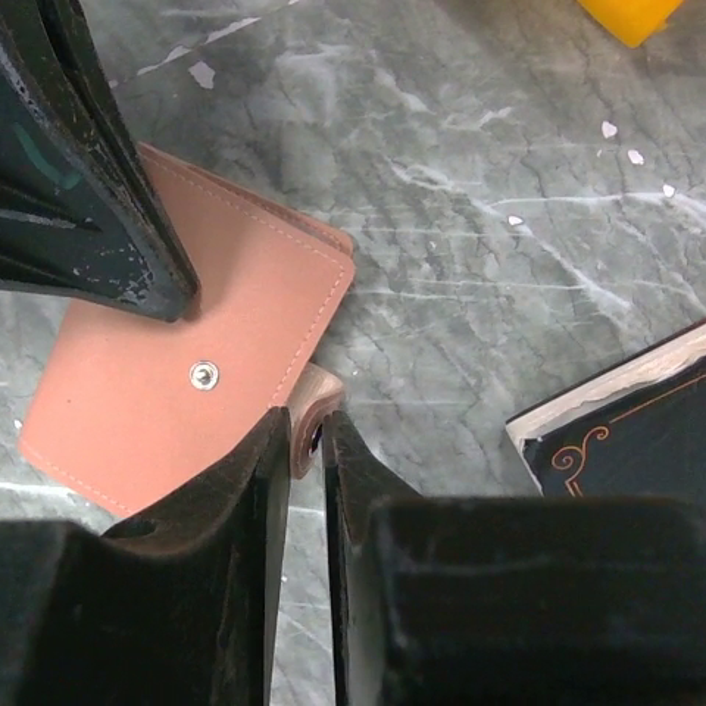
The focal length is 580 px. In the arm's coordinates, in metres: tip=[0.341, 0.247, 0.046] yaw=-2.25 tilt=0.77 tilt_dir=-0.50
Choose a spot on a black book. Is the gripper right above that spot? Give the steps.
Black book: at (686, 422)
Spot straight below the gripper: (336, 390)
Gap right in the picture ≈ 0.097 m
Gap up in the picture ≈ -0.003 m
Picture right, in the arm's axes = (cos(yaw), sin(yaw)) = (cos(-2.25), sin(-2.25)) = (-0.628, -0.778)
Picture up, in the arm's axes = (-sin(yaw), cos(yaw)) = (0.778, -0.628)
Move = gap right × picture right + gap up × picture up = 0.097 × (-0.628, -0.778) + (-0.003) × (0.778, -0.628) = (-0.063, -0.074) m
Goal = tip + move = (0.341, 0.247) + (-0.063, -0.074) = (0.278, 0.173) m
Length of the move = √((-0.063)² + (-0.074)²) = 0.097 m
Lined up (within 0.02 m)? 0.097 ≥ 0.02, so no
